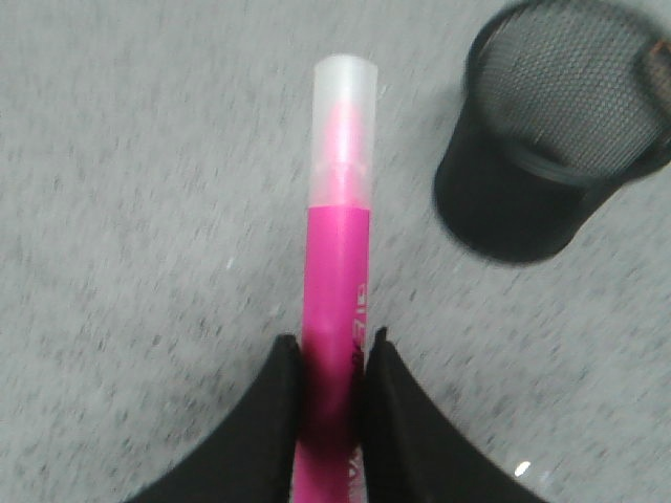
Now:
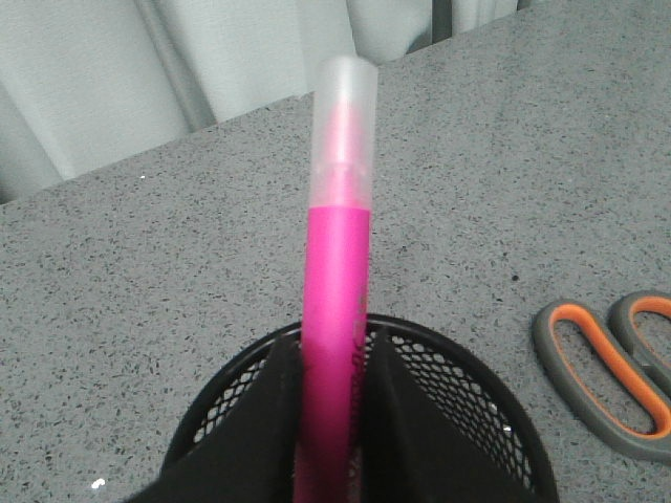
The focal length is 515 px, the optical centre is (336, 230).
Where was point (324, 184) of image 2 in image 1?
moved
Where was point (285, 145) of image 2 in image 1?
out of view
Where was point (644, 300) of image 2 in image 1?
out of view
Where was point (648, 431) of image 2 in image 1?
out of view
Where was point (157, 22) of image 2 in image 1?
out of view
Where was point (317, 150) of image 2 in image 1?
moved
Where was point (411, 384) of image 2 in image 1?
on the gripper
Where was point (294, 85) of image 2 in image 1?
out of view
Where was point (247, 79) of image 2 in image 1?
out of view
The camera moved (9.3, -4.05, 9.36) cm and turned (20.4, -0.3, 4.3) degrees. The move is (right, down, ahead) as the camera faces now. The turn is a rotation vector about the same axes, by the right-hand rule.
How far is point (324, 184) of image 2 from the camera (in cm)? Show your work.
In image 1: it moved, so can't triangulate
Depth ≈ 10.3 cm
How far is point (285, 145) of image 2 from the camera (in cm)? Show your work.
In image 1: out of view, so can't triangulate
Depth ≈ 36.4 cm
